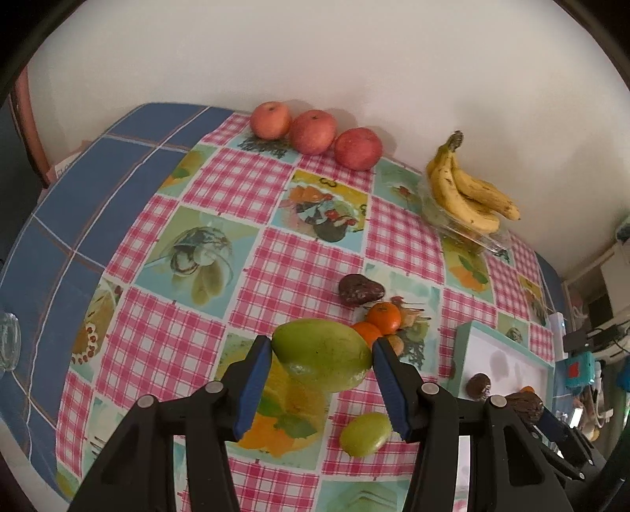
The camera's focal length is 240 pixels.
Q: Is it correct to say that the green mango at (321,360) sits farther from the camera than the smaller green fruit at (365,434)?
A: No.
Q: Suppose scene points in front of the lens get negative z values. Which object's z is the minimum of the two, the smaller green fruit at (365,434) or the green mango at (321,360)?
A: The smaller green fruit.
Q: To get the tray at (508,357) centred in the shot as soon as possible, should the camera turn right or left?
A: Right.
